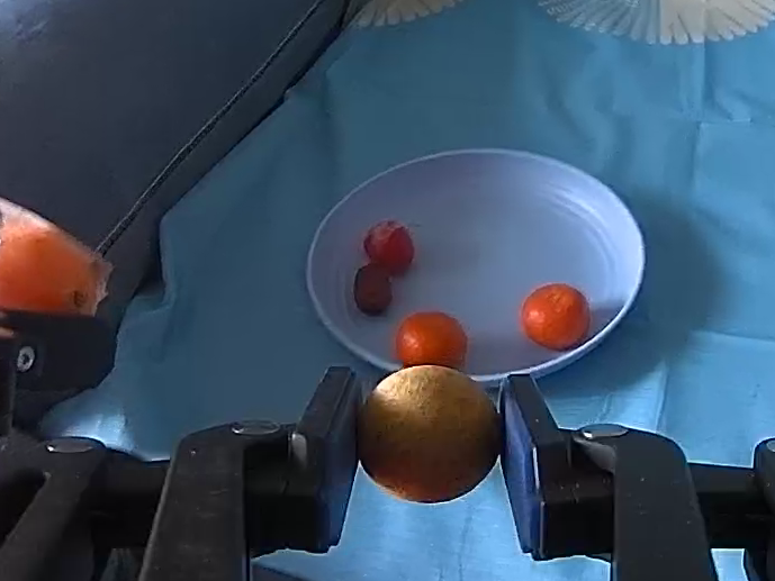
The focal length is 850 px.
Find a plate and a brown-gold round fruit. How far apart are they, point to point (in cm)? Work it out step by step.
Plate: at (498, 220), depth: about 54.2 cm
Brown-gold round fruit: at (430, 428), depth: about 12.5 cm
Offset across the image: about 4.7 cm
Depth offset = 54.2 - 12.5 = 41.7 cm
Total distance = sqrt(offset across the image^2 + depth offset^2) = sqrt(4.7^2 + 41.7^2) = 42.0 cm
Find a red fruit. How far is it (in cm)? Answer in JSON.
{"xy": [386, 241], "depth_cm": 50.6}
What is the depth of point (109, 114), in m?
0.516
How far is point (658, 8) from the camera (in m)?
0.750
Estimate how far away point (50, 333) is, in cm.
18.3
